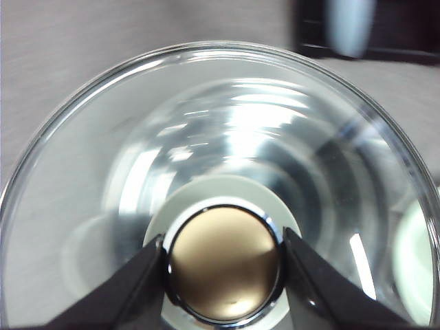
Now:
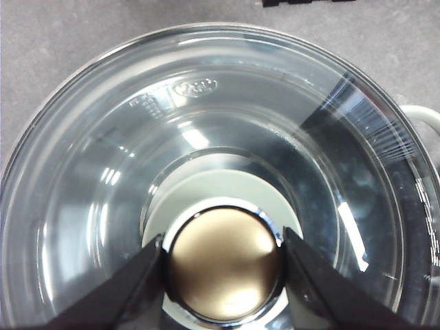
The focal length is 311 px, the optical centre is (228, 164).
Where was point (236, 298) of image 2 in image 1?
moved
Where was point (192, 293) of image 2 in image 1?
moved
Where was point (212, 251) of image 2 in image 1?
moved
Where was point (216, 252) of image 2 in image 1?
moved
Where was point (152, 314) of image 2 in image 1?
on the gripper
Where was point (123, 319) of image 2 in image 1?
on the gripper
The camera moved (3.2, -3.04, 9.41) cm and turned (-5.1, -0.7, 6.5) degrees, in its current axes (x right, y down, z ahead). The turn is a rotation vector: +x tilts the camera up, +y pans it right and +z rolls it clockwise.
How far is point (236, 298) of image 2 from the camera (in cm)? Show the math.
In image 1: it moved, so can't triangulate
Depth by eye ~ 10.2 cm
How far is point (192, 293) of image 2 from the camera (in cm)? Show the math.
In image 1: it moved, so can't triangulate
Depth by eye ~ 10.2 cm
